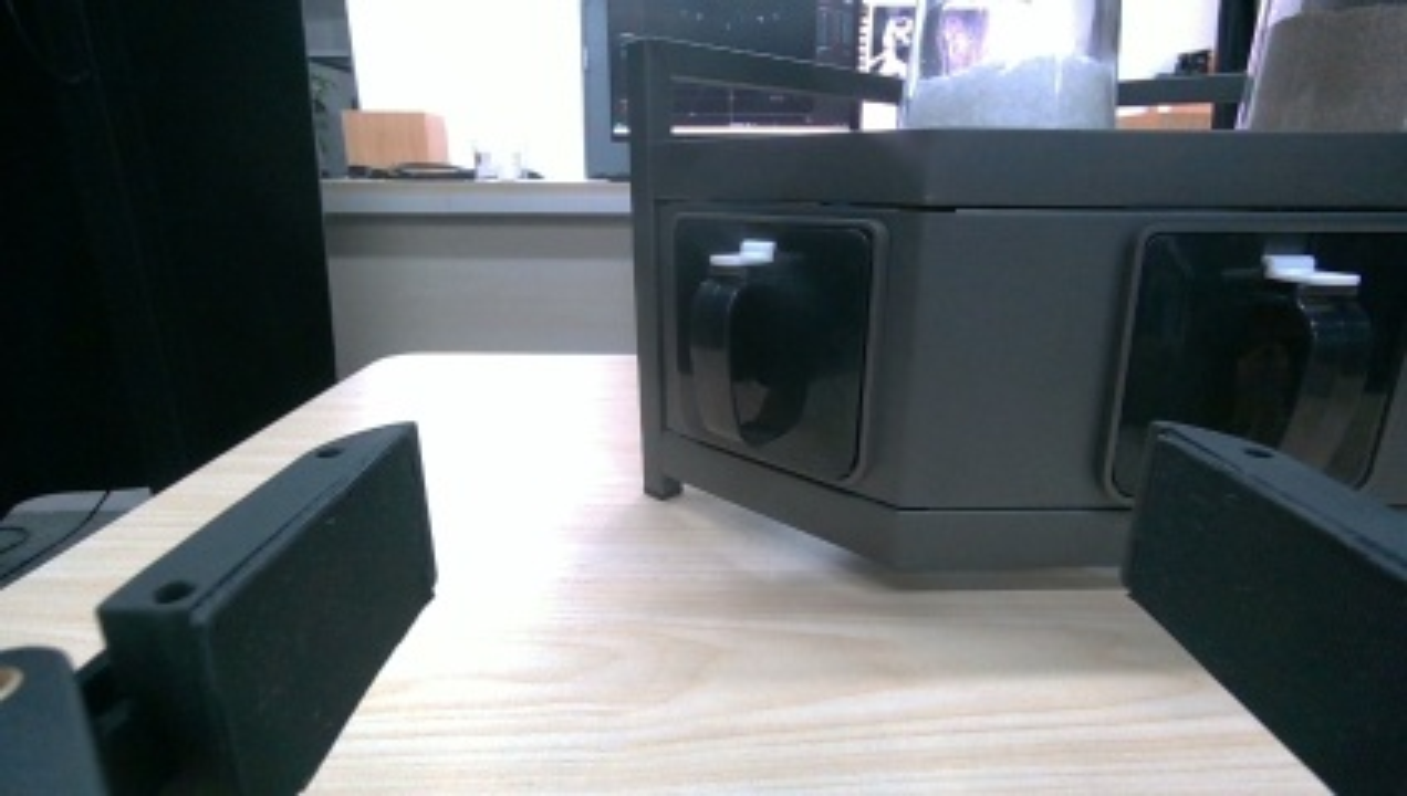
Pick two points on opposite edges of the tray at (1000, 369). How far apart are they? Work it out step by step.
Real size ≈ 13.0 cm
Edge pixels: (979, 568), (1034, 130)
Apparent size = √((1034 - 979)² + (568 - 130)²) = 441 px
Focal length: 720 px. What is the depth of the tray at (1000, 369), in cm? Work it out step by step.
Depth = focal length · real size / apparent size = 720 · 13.0 / 441 = 21.2 cm
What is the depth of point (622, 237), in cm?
159.5
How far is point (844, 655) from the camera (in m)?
0.214
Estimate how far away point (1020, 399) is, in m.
0.214
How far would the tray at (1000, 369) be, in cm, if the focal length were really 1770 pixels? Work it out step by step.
Depth = focal length · real size / apparent size = 1770 · 13.0 / 441 = 52.2 cm
